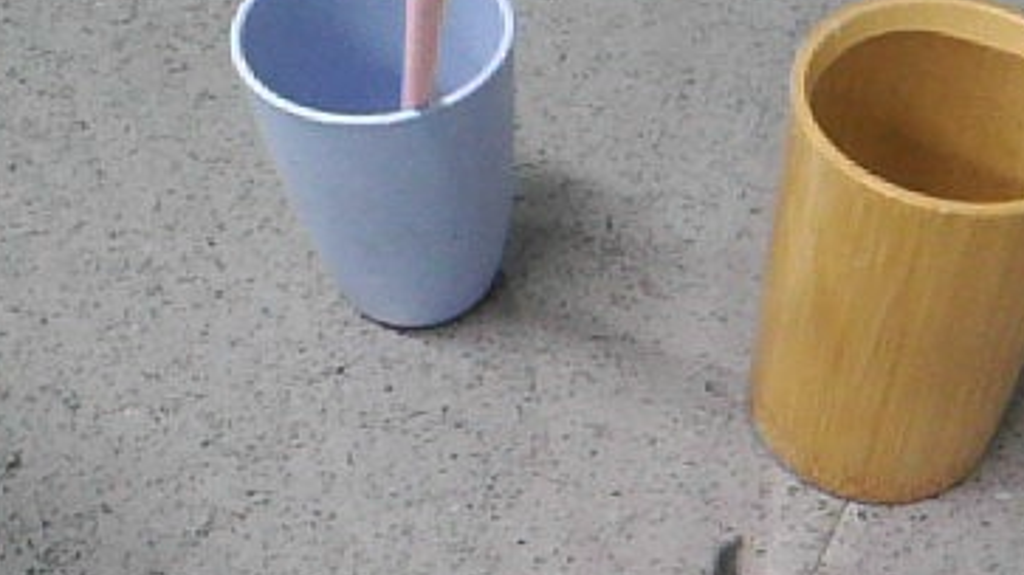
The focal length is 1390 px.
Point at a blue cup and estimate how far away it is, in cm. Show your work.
Pixel: (396, 193)
Edge pixels: (263, 133), (512, 133)
Span in pixels = 512 − 263 = 249 px
Actual span ≈ 7.0 cm
Depth = focal length × actual span / span in pixels = 1390 × 7.0 / 249 = 39.1 cm
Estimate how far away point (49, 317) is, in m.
0.459
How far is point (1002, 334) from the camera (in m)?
0.364
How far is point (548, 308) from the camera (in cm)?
46.8
